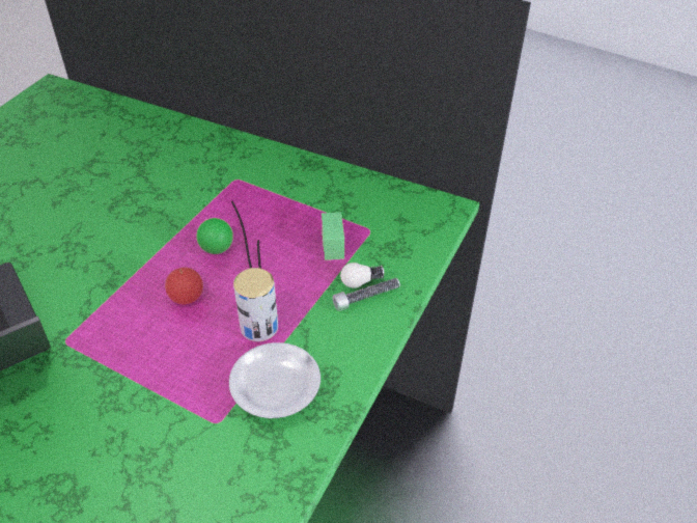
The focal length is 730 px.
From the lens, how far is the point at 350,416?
1.16m

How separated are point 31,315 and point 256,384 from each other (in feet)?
1.43

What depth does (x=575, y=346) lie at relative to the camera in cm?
237.1

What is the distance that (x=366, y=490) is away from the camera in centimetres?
201.1

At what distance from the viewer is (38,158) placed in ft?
5.34

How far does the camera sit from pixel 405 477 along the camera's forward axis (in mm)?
2039

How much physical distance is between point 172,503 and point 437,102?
915 millimetres

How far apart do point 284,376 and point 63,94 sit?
104.6 centimetres

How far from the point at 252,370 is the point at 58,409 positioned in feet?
1.03

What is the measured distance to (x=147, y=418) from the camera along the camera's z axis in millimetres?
1154

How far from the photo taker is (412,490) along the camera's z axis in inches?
79.25

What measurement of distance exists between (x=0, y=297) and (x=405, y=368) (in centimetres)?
117.5

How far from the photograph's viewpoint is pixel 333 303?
1321 mm

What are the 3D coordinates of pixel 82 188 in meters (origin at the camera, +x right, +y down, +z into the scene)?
(-0.570, -0.156, 1.555)

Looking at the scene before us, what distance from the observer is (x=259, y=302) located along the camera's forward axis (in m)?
1.19

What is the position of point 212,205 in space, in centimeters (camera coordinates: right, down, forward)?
(-28.3, -11.5, 151.5)

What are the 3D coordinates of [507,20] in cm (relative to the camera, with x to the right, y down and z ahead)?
(28.4, -43.0, 131.7)
